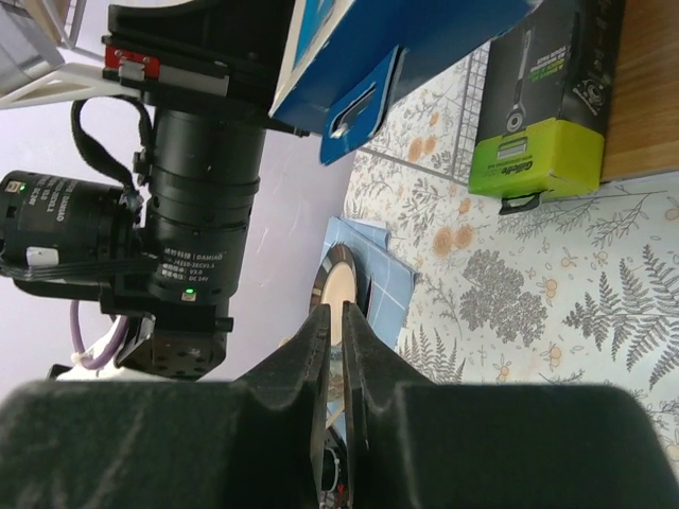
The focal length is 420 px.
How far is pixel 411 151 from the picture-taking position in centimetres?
65.3

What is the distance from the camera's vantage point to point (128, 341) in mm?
280

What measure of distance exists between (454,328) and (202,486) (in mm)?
482

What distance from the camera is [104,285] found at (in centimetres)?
23.2

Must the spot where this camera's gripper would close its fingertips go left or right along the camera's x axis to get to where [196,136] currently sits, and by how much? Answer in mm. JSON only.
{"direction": "left", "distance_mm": 66}

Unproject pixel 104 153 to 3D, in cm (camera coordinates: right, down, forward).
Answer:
(-11.9, -5.4, 20.9)

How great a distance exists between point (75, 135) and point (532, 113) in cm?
32.6

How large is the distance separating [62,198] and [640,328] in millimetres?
374

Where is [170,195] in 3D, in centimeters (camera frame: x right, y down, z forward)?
(-8.5, -3.2, 20.8)

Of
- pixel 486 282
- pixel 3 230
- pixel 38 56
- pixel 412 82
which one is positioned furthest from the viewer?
pixel 486 282

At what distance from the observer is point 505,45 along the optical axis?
1.268 feet

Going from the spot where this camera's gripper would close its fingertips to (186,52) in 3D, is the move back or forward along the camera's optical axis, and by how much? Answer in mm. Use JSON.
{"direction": "forward", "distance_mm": 27}

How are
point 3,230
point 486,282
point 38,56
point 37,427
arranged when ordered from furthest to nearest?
point 486,282 > point 3,230 > point 38,56 > point 37,427

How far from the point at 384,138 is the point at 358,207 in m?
0.139

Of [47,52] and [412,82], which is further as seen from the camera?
[47,52]

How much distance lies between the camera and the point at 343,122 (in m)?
0.135

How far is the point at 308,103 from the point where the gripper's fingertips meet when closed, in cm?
7.6

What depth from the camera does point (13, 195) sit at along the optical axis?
0.195 m

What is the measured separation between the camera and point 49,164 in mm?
717

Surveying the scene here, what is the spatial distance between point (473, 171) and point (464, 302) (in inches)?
6.17

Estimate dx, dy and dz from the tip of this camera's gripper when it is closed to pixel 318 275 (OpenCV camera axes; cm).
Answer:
(-4.2, 1.4, 70.3)

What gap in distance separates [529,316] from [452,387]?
15.59 inches

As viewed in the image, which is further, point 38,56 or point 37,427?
point 38,56

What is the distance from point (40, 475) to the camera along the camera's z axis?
30 mm

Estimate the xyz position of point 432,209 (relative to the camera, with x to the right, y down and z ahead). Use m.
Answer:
(0.126, -0.068, 0.571)

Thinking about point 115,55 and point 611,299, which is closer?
point 115,55

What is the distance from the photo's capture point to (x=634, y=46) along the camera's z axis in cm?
32.4
